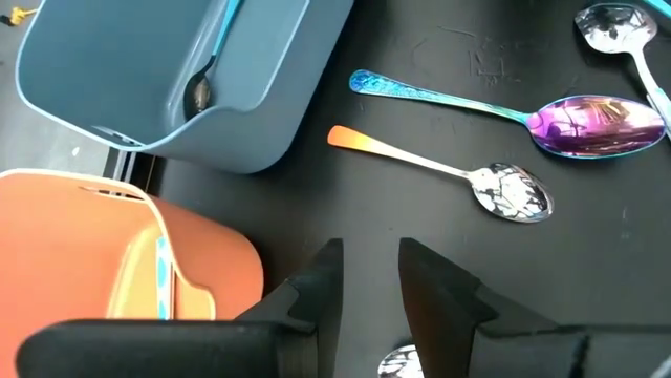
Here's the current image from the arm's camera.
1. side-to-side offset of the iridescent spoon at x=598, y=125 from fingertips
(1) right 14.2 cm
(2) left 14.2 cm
1
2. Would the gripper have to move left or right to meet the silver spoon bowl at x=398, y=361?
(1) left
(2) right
2
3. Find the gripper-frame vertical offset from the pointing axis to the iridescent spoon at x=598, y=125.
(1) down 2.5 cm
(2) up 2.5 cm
2
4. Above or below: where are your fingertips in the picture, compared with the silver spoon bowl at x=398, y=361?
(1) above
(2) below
1
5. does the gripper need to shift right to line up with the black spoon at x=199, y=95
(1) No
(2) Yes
1
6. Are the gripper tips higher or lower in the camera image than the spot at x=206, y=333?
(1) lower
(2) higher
2
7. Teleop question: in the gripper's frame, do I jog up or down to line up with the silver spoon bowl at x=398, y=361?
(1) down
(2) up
1
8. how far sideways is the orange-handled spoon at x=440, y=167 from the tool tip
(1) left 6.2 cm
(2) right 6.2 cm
2
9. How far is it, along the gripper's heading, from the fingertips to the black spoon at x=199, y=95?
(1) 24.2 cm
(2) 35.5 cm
1
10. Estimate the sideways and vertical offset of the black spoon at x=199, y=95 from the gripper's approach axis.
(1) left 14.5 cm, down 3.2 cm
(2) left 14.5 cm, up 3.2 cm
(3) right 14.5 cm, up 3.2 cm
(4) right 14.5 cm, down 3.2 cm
2
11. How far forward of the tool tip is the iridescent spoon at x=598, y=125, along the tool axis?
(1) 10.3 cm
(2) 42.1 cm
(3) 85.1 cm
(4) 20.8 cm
1
